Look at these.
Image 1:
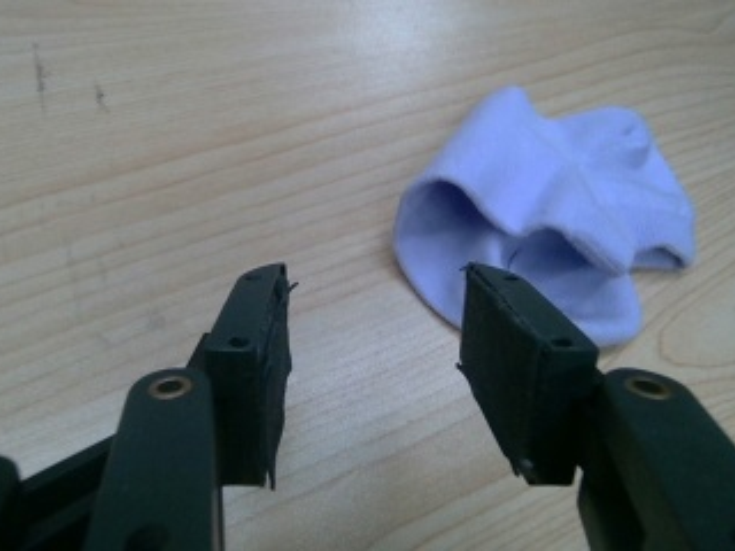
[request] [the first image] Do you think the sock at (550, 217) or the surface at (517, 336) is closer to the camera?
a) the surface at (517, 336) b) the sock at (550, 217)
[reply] a) the surface at (517, 336)
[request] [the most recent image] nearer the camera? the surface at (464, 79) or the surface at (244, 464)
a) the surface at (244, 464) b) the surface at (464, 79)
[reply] a) the surface at (244, 464)
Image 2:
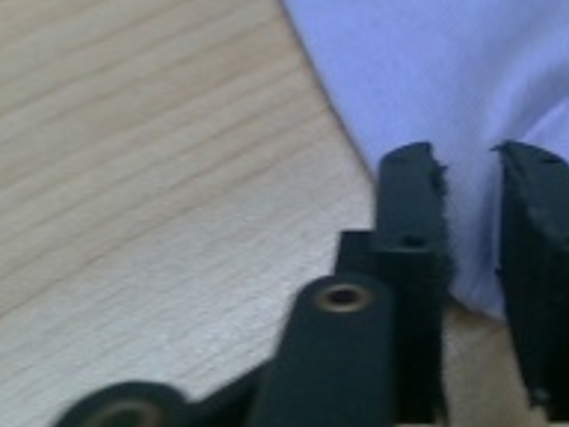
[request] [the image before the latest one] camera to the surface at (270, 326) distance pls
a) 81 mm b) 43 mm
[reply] a) 81 mm
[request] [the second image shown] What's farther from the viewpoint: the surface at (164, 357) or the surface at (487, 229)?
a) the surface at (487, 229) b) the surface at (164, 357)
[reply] b) the surface at (164, 357)
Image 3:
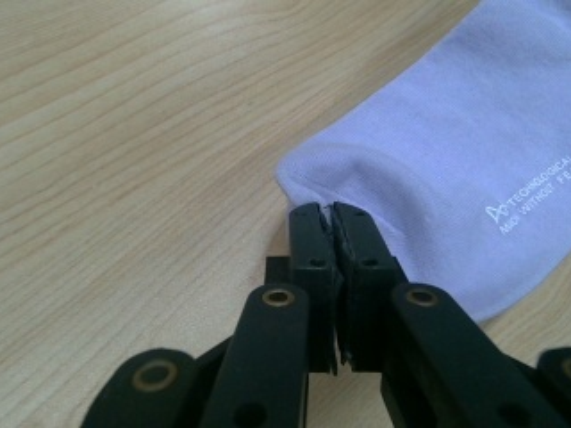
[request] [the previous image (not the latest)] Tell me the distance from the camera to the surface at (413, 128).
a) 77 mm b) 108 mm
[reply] b) 108 mm
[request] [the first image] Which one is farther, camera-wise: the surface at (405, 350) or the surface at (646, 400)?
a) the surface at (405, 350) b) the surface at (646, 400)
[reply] a) the surface at (405, 350)
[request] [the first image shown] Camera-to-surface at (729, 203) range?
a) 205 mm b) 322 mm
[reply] a) 205 mm
